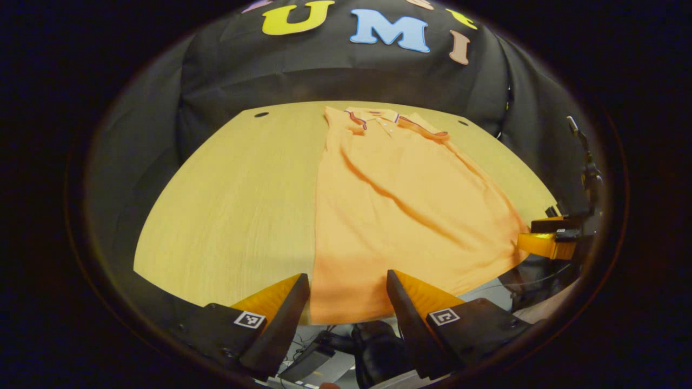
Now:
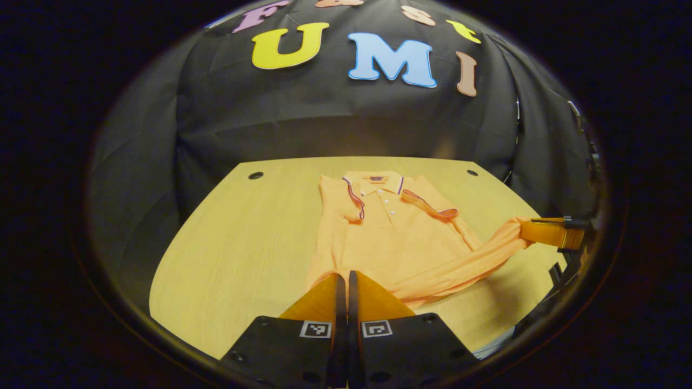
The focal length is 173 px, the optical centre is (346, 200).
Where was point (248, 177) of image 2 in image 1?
[254, 116]
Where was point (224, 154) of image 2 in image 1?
[228, 105]
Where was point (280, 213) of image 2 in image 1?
[290, 133]
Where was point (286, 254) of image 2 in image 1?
[298, 154]
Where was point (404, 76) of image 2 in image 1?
[400, 42]
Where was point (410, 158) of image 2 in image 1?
[405, 107]
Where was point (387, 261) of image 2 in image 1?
[390, 158]
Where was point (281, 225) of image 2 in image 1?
[292, 139]
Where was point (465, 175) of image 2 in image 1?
[457, 124]
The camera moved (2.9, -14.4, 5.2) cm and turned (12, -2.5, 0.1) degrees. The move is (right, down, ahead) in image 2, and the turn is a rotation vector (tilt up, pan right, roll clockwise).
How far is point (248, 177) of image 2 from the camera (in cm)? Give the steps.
In image 1: (254, 116)
Lens distortion: too large to triangulate
Depth by eye ≈ 56.4 cm
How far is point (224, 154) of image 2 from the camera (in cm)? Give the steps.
In image 1: (228, 105)
Lens distortion: too large to triangulate
Depth by eye ≈ 67.3 cm
